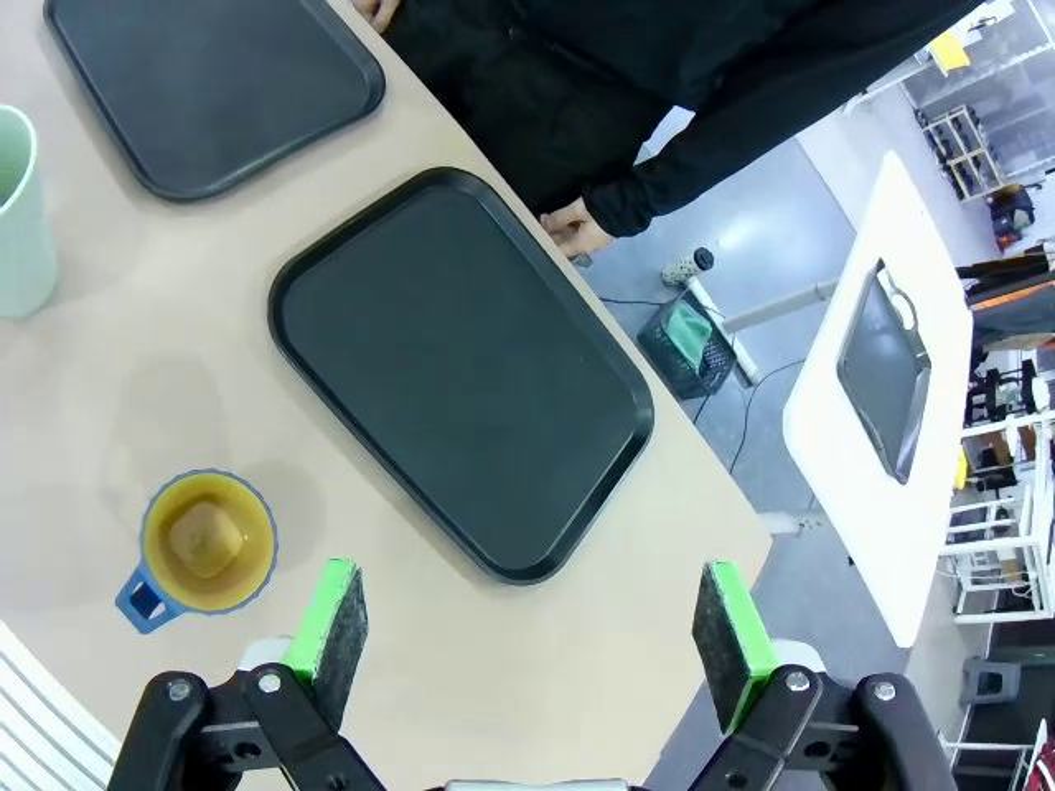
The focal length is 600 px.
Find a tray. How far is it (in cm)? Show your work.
Pixel: (434, 325)
Opposite edges: (346, 224), (596, 513)
Size in pixels = √((596 - 346)² + (513 - 224)²) = 382 px
True size ≈ 34.4 cm
Distance from the camera = focal length × true size / size in pixels = 600 × 34.4 / 382 = 54.0 cm
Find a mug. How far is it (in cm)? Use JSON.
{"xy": [206, 536], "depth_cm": 33.8}
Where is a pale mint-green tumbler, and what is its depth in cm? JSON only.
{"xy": [27, 248], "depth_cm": 27.9}
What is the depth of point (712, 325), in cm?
198.8
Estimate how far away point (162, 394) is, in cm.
38.1
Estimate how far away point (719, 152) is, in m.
0.59
